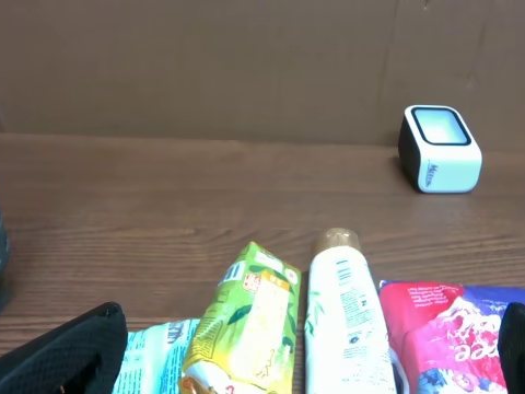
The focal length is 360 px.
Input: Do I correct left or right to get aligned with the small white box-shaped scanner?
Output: right
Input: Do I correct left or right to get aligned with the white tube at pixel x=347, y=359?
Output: right
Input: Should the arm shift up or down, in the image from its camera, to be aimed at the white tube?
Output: down
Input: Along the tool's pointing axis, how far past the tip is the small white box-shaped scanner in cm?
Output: 39.1
